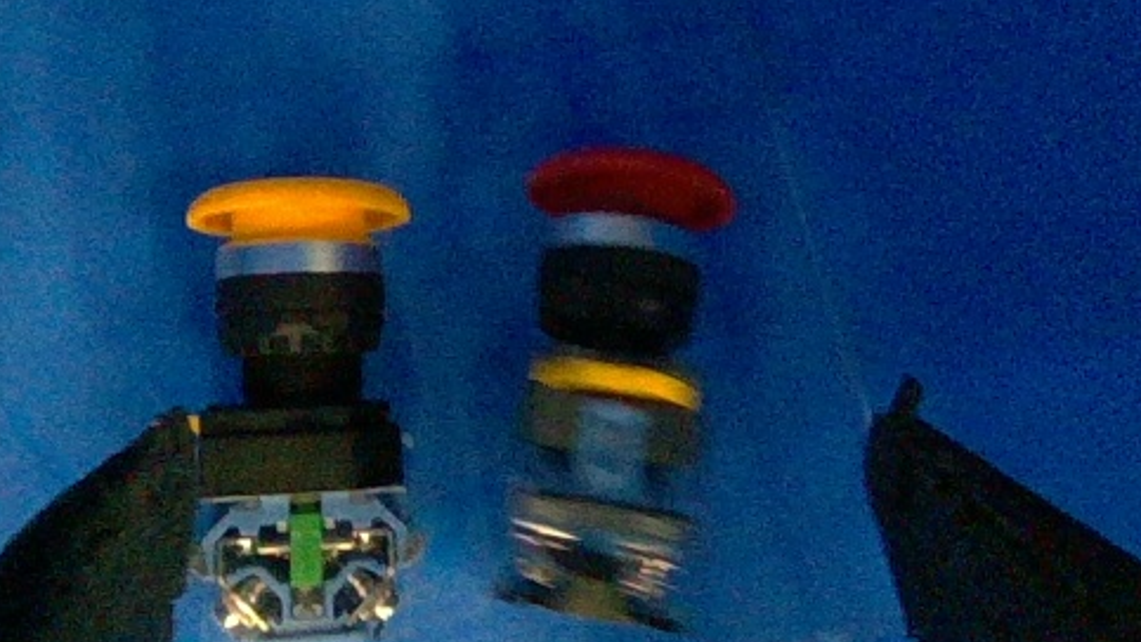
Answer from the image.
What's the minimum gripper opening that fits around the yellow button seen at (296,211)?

1.1 cm

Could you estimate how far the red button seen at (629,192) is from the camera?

17.4 cm

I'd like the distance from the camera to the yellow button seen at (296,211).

16.4 cm

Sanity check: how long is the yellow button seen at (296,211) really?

3.9 cm

